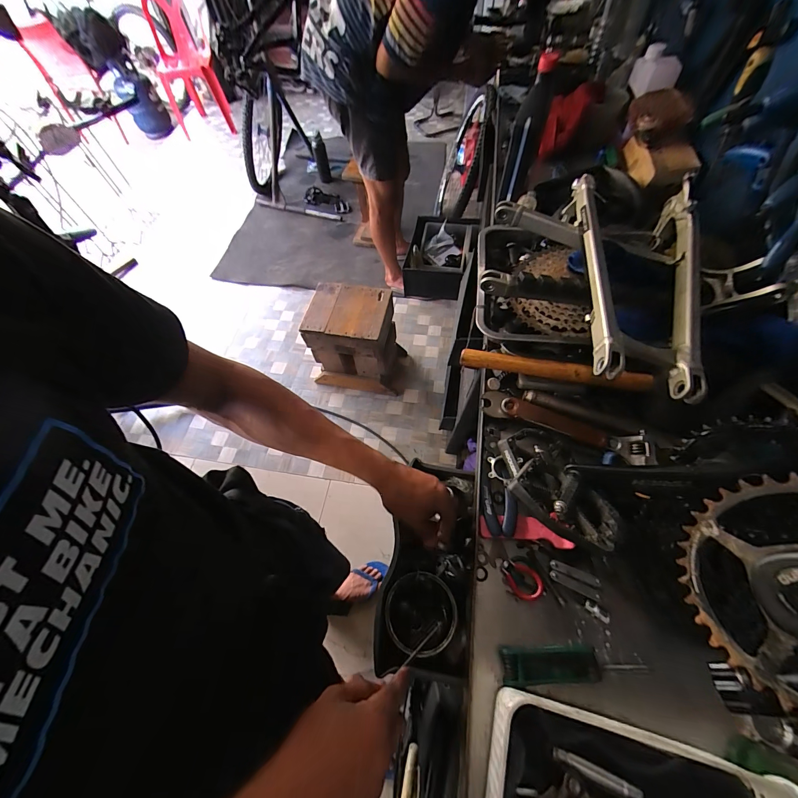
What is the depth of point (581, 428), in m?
0.496
